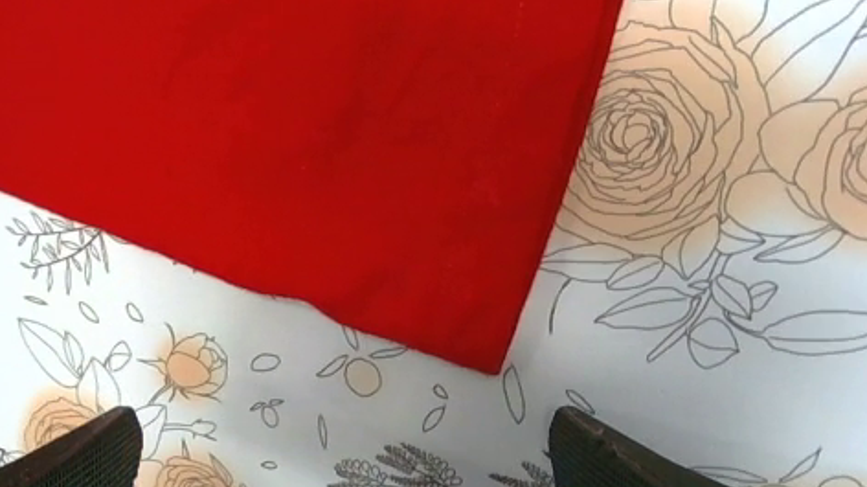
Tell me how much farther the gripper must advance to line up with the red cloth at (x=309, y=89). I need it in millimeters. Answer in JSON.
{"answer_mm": 56}
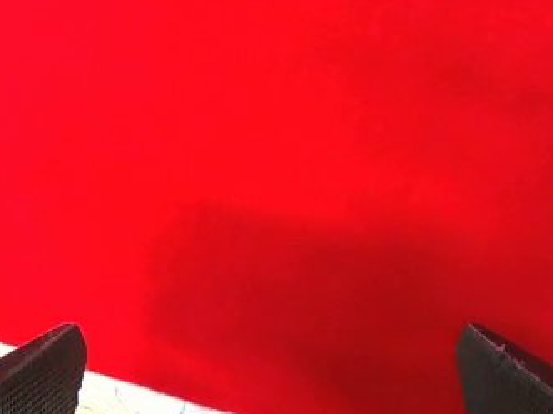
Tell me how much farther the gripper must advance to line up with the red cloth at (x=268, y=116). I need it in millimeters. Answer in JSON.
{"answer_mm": 44}
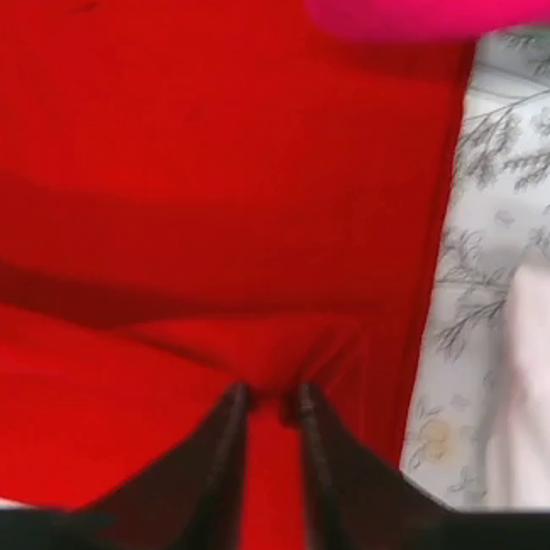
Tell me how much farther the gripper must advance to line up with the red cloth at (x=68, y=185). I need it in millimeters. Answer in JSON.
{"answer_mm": 129}
